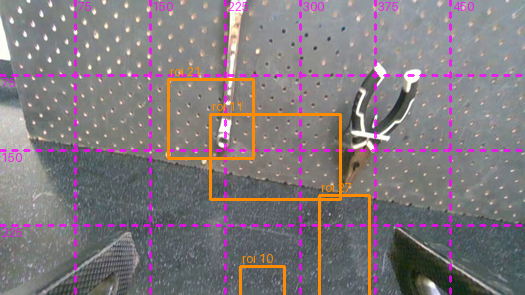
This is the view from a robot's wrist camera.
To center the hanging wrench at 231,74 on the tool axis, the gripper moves 0.046 metres to the left and 0.012 metres up.
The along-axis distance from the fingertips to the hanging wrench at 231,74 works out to 0.250 metres.
